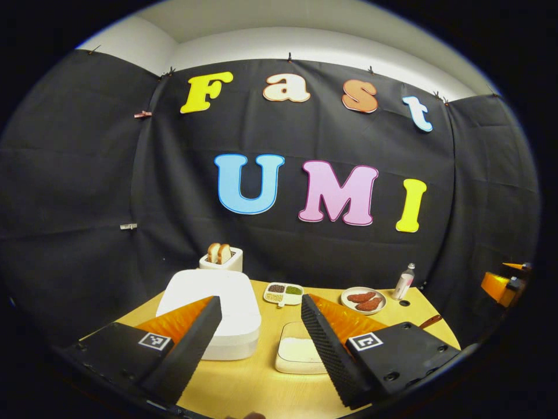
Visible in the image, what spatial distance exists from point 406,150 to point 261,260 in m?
0.952

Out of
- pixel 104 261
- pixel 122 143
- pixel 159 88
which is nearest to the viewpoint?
pixel 104 261

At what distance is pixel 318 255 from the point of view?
81.3 cm

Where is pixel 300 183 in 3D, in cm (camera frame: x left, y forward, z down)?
(-9.5, 81.1, -13.3)

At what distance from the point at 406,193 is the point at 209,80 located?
1277mm

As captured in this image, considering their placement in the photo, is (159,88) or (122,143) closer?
(122,143)

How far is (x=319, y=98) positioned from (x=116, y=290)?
1.579 meters

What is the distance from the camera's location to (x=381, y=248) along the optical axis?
0.777m

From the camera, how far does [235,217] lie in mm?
841

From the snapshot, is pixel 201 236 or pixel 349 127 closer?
pixel 349 127

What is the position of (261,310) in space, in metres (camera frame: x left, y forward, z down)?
(0.052, 0.578, 0.413)

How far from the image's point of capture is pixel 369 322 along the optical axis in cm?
8.8

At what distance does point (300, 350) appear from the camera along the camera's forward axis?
359 millimetres

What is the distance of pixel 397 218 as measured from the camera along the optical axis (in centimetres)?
76.4

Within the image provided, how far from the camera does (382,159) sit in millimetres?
748

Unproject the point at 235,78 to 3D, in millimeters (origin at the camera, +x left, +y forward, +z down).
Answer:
(218, 791, -853)

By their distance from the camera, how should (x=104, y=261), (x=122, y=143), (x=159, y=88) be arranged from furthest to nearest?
(x=159, y=88)
(x=122, y=143)
(x=104, y=261)

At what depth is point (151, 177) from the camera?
32.42 inches

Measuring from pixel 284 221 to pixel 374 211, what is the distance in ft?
1.385

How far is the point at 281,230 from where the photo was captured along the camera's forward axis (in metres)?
0.829

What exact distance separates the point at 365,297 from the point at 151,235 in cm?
111.4

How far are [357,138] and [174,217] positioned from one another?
39.66 inches
